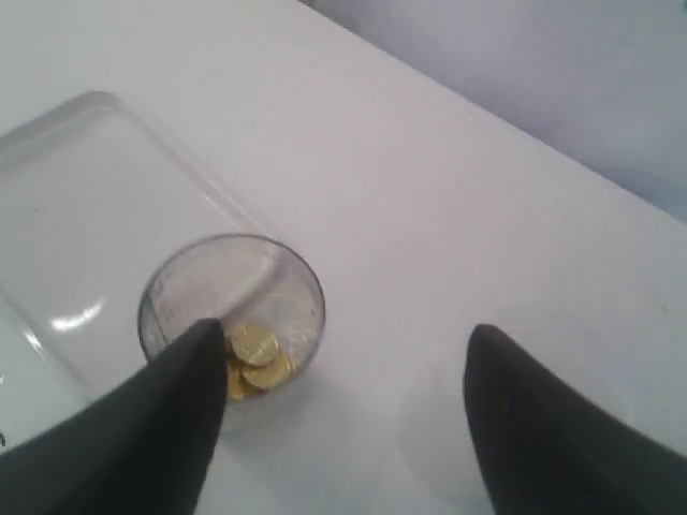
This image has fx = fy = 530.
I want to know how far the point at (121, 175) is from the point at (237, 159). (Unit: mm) That's roughly 97 mm.
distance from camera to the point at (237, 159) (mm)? 474 mm from the camera.
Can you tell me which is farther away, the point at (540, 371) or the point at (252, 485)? The point at (252, 485), by depth.
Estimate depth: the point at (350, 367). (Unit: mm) Looks like 397 mm.
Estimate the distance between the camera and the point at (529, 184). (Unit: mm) Approximately 513 mm.
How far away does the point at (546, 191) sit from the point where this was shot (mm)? About 512 mm.
